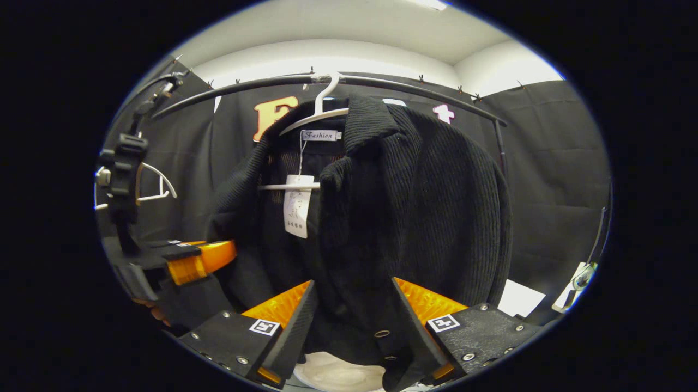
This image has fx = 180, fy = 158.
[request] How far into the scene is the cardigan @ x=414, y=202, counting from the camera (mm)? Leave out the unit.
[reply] 149
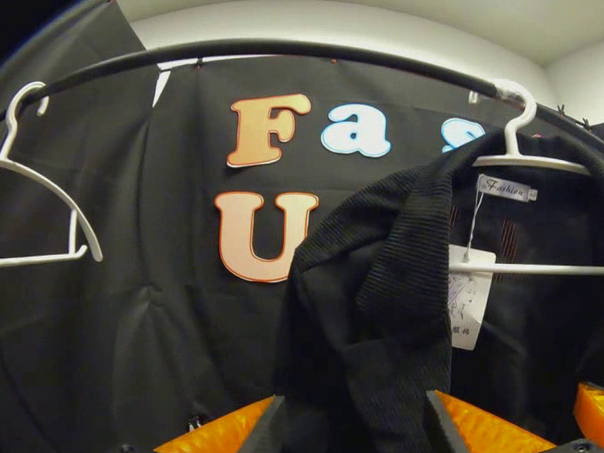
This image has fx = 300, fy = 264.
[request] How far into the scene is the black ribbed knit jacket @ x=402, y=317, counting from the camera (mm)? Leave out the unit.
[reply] 177
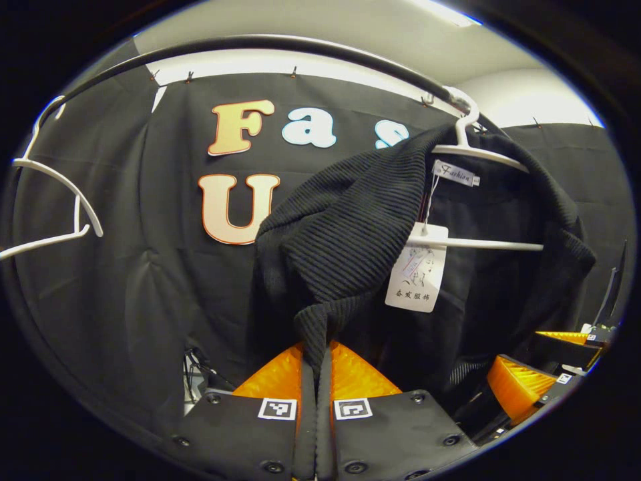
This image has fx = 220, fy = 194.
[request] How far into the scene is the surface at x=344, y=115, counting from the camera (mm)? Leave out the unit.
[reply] 839
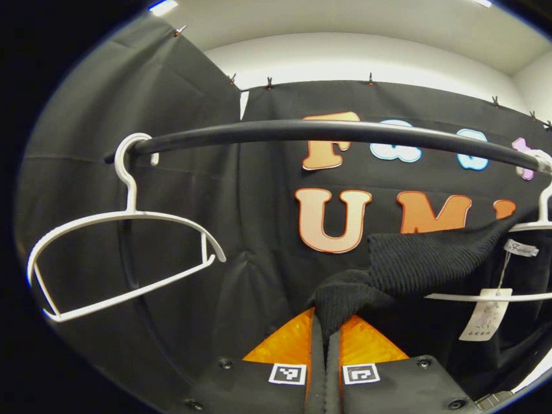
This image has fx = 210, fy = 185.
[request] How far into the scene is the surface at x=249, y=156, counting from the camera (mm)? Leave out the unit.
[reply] 949
